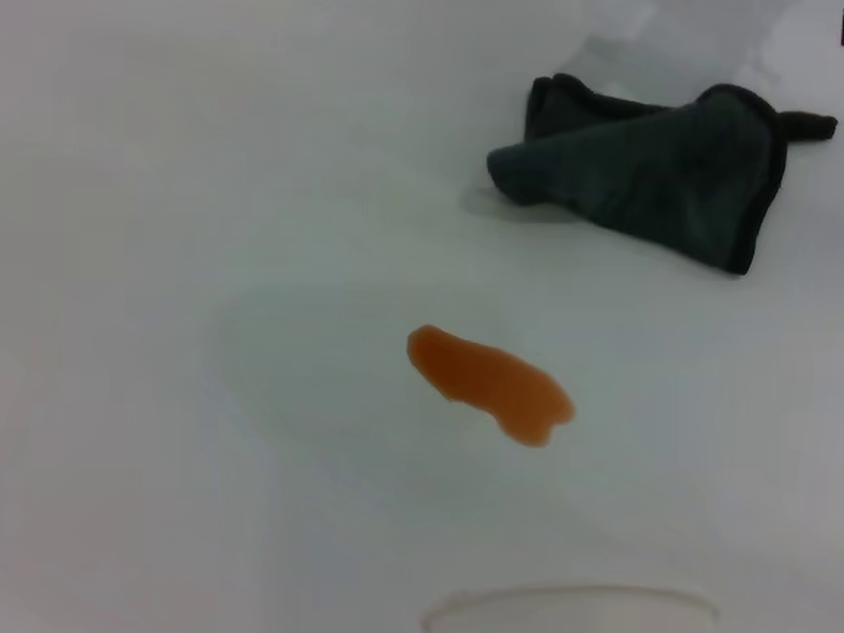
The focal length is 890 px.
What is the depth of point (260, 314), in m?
0.31
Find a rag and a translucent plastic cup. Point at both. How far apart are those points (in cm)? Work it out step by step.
Rag: pixel (655, 169), depth ~ 35.9 cm
Translucent plastic cup: pixel (567, 630), depth ~ 26.0 cm
Difference in the image plane ~ 16.4 cm
Depth difference = 35.9 - 26.0 = 9.9 cm
Distance = sqrt(difference in the image plane**2 + depth difference**2) = sqrt(16.4**2 + 9.9**2) = 19.2 cm
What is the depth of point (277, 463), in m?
0.28
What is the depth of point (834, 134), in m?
0.43
